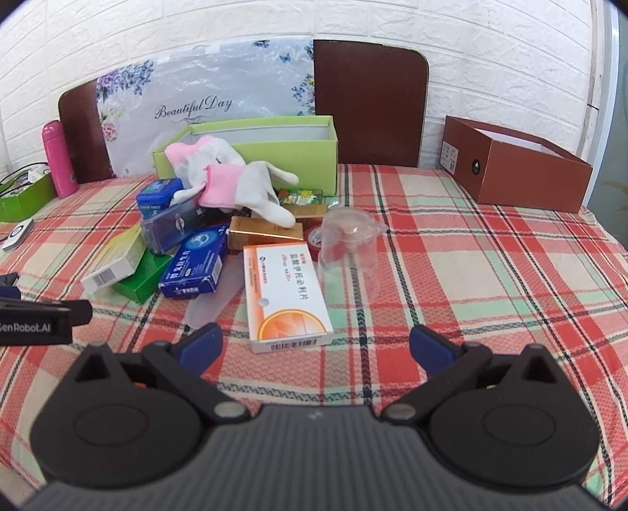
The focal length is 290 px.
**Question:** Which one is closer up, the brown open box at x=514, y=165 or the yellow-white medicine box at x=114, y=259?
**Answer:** The yellow-white medicine box.

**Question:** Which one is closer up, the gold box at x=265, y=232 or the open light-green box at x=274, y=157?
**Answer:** The gold box.

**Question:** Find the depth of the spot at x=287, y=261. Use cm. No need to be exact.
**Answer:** 28 cm.

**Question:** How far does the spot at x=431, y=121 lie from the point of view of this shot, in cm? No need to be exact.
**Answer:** 51 cm.

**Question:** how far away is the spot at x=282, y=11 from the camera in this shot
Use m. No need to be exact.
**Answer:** 0.39 m.

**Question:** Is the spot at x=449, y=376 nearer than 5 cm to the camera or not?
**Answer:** No.

